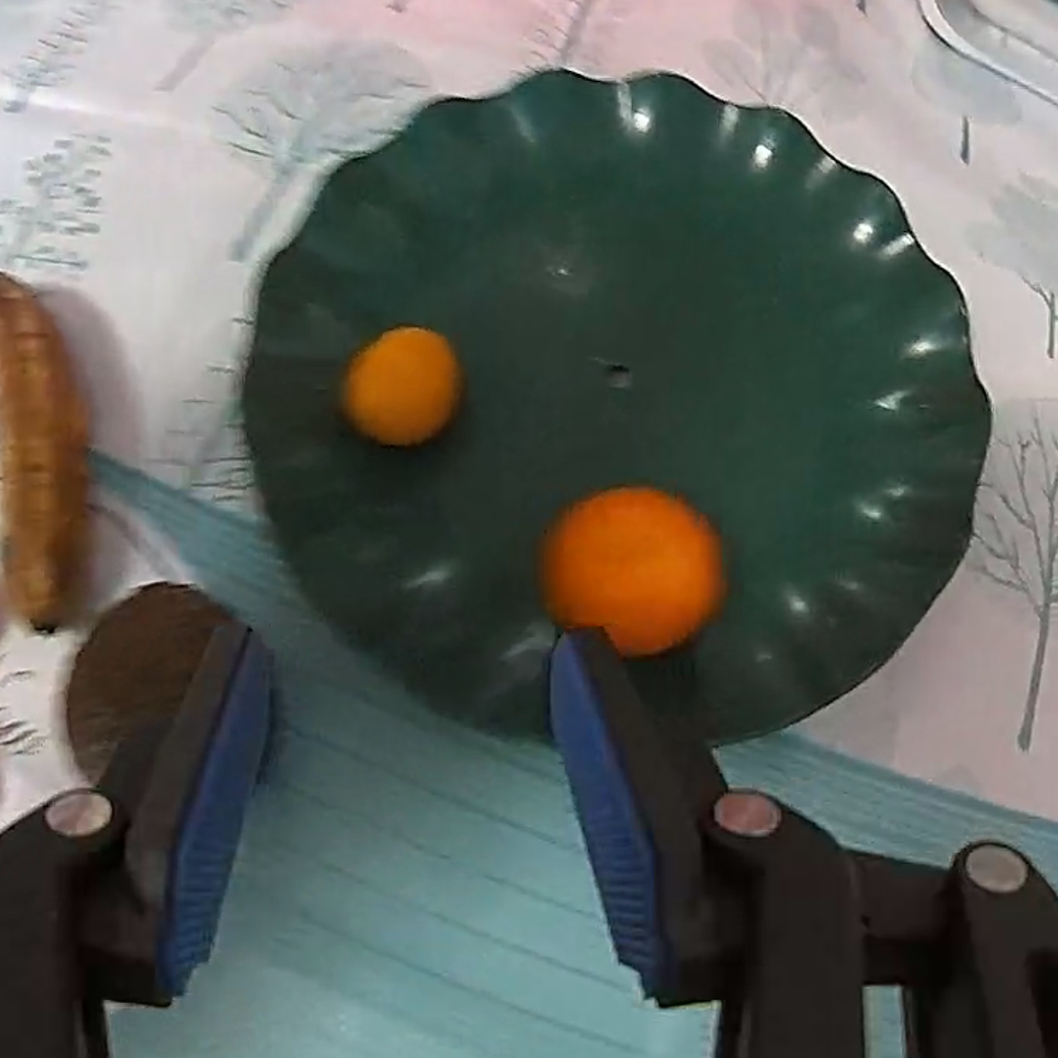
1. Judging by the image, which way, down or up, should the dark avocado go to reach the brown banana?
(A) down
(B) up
B
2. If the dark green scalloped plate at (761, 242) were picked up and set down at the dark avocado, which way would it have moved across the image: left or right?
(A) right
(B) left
B
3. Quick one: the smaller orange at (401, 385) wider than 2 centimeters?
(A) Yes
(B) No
A
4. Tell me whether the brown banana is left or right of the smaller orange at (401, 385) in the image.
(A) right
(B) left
B
